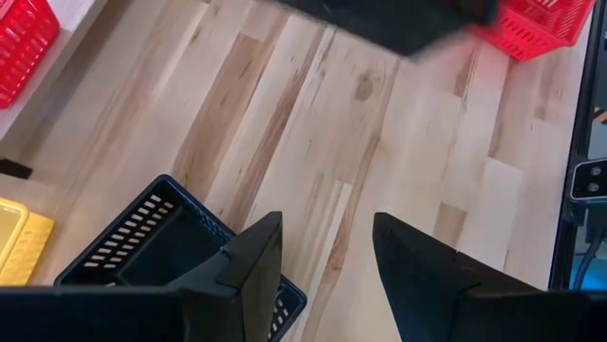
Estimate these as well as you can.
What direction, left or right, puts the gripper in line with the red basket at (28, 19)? I'd say left.
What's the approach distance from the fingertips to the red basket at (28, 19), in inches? 6.5 in forward.
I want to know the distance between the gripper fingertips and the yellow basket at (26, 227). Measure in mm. That's about 260 mm.
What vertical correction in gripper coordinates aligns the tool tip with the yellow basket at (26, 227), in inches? It's 2.5 in down.
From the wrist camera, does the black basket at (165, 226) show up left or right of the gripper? The black basket at (165, 226)? left.
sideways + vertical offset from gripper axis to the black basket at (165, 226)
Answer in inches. You'd move 5.7 in left and 3.6 in down.
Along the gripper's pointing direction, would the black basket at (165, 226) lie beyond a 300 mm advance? No.
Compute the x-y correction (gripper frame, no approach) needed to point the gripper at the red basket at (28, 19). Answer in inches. The gripper should go 8.9 in left and 3.4 in up.
